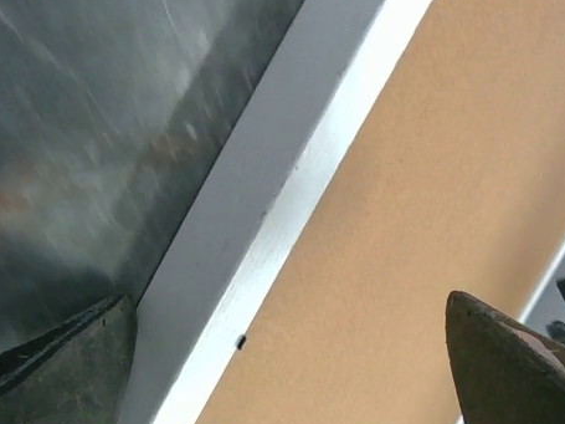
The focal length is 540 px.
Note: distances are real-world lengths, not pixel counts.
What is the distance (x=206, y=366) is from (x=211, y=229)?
36 mm

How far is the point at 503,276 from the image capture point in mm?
359

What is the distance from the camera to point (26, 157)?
116 mm

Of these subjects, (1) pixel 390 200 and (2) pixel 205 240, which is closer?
(2) pixel 205 240

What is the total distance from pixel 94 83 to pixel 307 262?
91 millimetres

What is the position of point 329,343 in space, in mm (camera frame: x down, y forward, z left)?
(54, 218, -19)

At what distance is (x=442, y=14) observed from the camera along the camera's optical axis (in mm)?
178

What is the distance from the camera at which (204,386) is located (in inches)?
5.69

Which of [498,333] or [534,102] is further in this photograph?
[534,102]

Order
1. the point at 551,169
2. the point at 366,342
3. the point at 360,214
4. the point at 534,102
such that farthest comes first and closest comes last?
the point at 551,169, the point at 534,102, the point at 366,342, the point at 360,214

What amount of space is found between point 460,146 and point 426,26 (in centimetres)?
7.1

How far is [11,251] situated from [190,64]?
61 mm

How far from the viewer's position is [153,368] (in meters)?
0.140

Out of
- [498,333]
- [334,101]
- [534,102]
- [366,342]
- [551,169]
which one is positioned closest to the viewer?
[498,333]

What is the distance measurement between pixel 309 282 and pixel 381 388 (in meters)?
0.117

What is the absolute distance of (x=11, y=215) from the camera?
119 millimetres

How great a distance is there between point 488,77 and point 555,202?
0.190 metres

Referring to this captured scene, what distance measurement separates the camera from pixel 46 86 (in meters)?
0.113

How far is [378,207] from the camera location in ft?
0.659

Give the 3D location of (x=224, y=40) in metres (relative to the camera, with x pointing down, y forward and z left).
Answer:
(-0.044, 0.139, 0.015)

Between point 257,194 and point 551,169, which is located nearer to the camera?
point 257,194

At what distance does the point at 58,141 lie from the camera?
120 mm

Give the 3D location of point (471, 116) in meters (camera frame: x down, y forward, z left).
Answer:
(-0.040, 0.225, -0.079)
